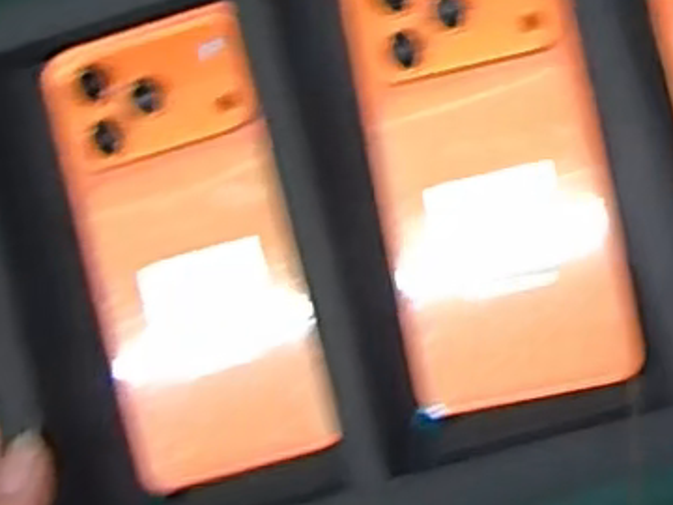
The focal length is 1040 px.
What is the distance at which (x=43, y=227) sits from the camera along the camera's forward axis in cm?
41.6

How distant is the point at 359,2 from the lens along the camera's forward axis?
37.0 centimetres

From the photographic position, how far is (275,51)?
37.1 cm

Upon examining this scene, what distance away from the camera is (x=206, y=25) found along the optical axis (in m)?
0.391

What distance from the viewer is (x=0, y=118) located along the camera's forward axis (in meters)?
0.416

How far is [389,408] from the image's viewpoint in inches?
14.50

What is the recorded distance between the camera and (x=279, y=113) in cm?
37.3

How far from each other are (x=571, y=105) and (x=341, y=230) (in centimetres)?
9.1

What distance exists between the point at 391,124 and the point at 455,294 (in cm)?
6.3

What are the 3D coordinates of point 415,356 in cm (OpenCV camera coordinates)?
(2.9, 3.6, 36.9)

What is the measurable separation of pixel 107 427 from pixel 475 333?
0.456 feet

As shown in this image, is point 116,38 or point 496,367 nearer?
point 496,367

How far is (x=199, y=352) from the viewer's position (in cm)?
40.5

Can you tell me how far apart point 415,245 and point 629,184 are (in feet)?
0.255

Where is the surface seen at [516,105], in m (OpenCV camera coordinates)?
(0.062, -0.051, 0.356)

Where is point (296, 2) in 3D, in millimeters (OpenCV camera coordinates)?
(-12, -87, 374)

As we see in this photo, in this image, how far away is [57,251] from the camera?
416mm

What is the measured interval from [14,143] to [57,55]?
0.035m

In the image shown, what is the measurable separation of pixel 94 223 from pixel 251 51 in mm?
90
